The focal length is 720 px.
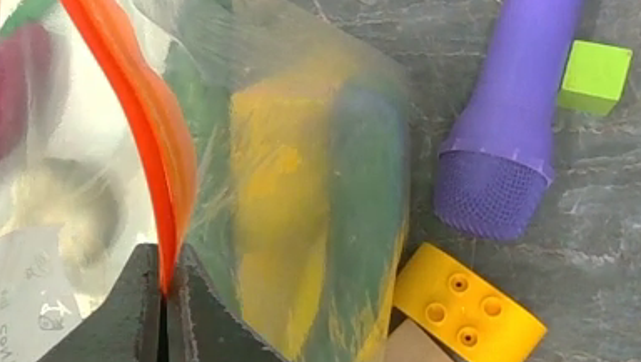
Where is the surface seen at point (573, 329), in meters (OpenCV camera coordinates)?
(0.111, 0.067, 0.354)

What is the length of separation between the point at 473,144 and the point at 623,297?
99 millimetres

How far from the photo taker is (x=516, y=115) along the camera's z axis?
336 mm

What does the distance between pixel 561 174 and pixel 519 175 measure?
1.95 inches

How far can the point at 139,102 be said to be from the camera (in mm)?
137

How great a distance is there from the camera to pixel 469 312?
12.77 inches

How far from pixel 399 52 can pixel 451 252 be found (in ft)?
0.351

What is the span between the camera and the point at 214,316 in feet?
0.338

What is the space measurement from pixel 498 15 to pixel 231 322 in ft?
1.058

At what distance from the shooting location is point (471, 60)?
386 millimetres

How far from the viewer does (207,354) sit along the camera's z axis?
88mm

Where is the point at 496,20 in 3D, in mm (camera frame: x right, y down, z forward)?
(81, -76, 366)

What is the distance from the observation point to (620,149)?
1.208 ft

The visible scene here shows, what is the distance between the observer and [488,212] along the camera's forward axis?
0.335 meters

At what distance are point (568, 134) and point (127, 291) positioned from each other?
0.301 metres

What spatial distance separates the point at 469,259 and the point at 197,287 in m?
0.267

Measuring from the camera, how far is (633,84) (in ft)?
1.227

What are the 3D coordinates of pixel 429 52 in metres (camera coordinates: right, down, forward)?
(0.054, -0.066, 0.390)
